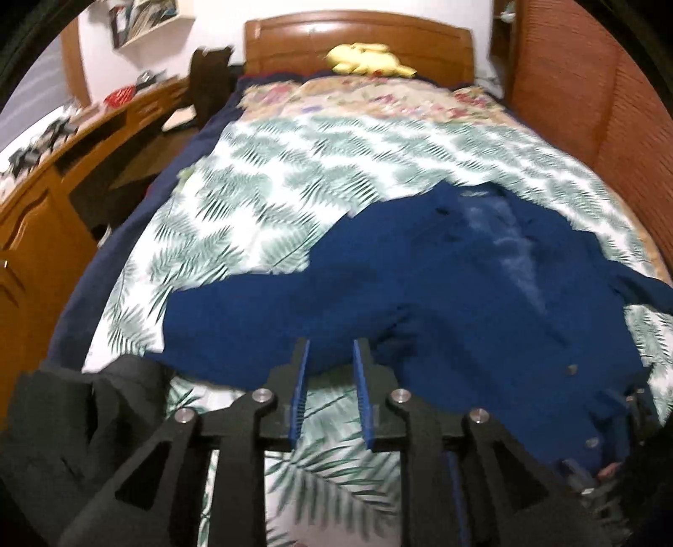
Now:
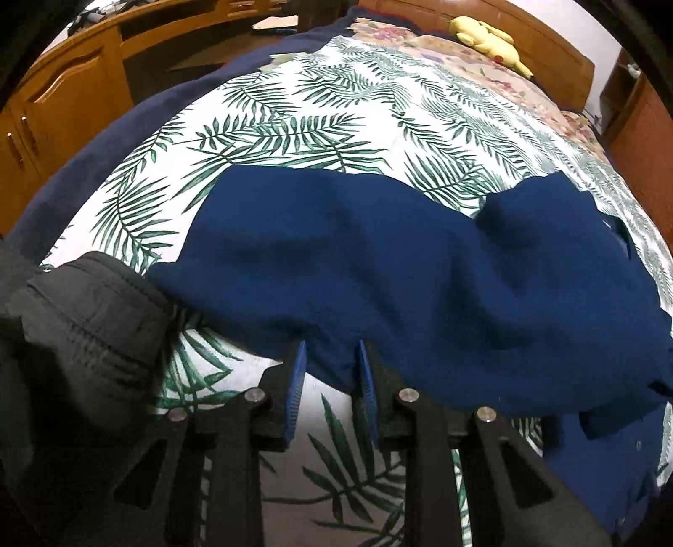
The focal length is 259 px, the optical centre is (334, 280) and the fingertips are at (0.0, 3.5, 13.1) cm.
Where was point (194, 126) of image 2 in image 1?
[143, 264]
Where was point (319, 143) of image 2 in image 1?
[213, 257]
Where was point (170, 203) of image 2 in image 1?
[147, 319]
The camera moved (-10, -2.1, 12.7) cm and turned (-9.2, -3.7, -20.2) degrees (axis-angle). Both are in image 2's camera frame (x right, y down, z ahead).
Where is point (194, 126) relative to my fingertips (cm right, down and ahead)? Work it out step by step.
Same point in image 1: (143, 264)
Lens distortion: too large to triangulate
Depth ≈ 19.5 cm
Right of the camera ≈ -13.8 cm
Down from the camera ≈ -15.3 cm
Offset = (right, down, depth) - fingertips = (-13.8, -15.3, 19.5) - (0.0, 3.5, 13.1) = (-13.8, -18.8, 6.4) cm
Between the fingers? no
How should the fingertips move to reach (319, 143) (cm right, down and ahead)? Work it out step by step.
Same point in image 1: (213, 257)
Lens distortion: too large to triangulate
Depth ≈ 18.7 cm
Right of the camera ≈ -1.2 cm
Down from the camera ≈ -10.9 cm
Offset = (right, down, depth) - fingertips = (-1.2, -10.9, 18.7) - (0.0, 3.5, 13.1) = (-1.2, -14.4, 5.6) cm
Between the fingers? no
